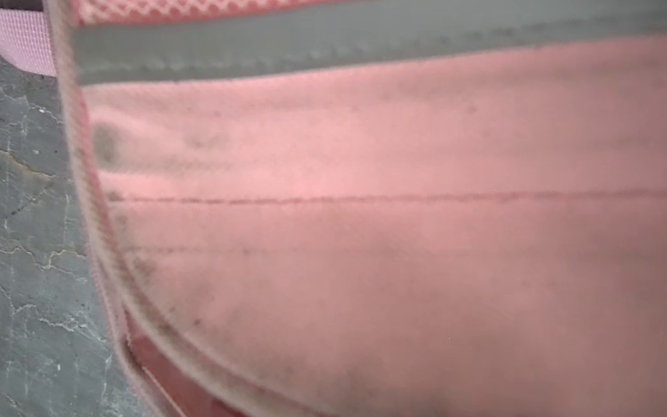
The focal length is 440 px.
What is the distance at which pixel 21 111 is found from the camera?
206 millimetres

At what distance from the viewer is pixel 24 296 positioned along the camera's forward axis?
0.696ft

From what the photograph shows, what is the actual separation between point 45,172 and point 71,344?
7.9 centimetres

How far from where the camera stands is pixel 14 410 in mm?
219

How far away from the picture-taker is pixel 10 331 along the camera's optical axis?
21.6cm

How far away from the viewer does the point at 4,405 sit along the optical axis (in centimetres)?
22.1

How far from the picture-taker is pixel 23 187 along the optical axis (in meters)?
0.21

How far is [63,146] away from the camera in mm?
200

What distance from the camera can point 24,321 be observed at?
0.21 m

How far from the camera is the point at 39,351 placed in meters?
0.21

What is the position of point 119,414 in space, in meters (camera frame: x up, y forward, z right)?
(-0.091, 0.200, -0.102)

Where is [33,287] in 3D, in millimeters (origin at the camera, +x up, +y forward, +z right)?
(-37, 210, -152)

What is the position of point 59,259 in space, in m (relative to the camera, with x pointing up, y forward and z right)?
(-0.023, 0.205, -0.134)
